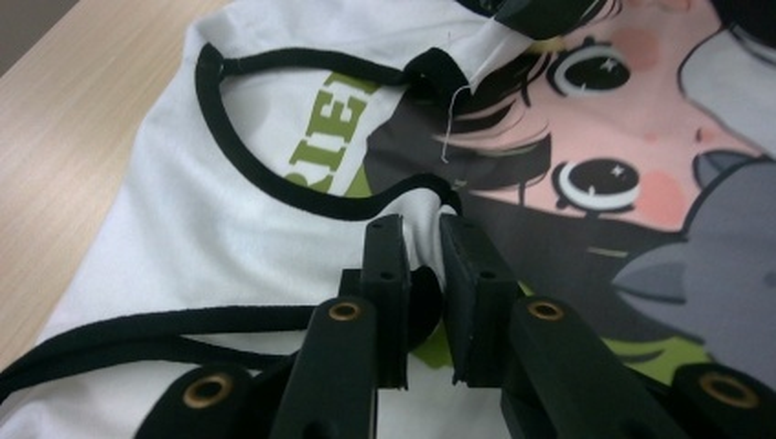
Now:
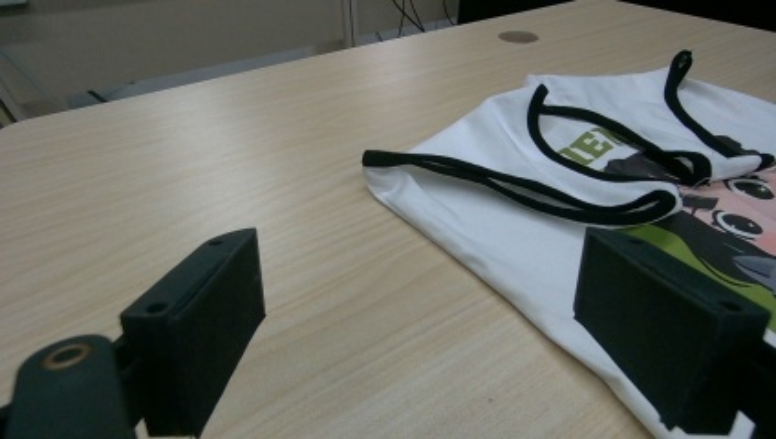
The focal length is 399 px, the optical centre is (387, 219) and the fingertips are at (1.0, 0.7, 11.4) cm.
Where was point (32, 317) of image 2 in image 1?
out of view
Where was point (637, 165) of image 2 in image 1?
[412, 122]
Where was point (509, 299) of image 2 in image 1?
out of view
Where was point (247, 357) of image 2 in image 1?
out of view
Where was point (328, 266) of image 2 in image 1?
out of view
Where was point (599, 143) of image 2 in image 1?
[344, 106]
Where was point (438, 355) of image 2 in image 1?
out of view
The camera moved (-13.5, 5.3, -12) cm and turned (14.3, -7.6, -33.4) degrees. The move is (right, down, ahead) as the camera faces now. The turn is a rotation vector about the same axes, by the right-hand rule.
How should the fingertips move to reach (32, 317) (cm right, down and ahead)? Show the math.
In image 1: out of view, so can't triangulate
Estimated depth ~ 19.4 cm
Right of the camera ~ -17.5 cm
Down from the camera ~ 4.8 cm
From the fingertips = (right, down, depth) - fingertips = (-17.5, 4.8, 19.4) - (1.0, 0.7, 11.4) = (-18.5, 4.1, 8.0) cm
Between the fingers? no
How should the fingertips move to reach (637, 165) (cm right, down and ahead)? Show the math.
In image 1: (412, 122)
Lens distortion: small
Without the rotation = (412, 122) rotated by (-14.3, 7.6, 33.4) degrees = (483, 262)
Disparity in x = 483 - 637 = -154 px
Pixels from centre = 483 - 387 = 96 px
Depth = (focal length * move right - pixels from centre * move ahead) / disparity = (399 * (-13.5) - 96 * (-12)) / (-154) = (-5386.5 - (-1152)) / (-154) = -4234.5 / (-154) = 27.5 cm
Right of the camera ~ 17.4 cm
Down from the camera ~ -3.8 cm
From the fingertips = (right, down, depth) - fingertips = (17.4, -3.8, 27.5) - (1.0, 0.7, 11.4) = (16.4, -4.5, 16.1) cm
Between the fingers? no
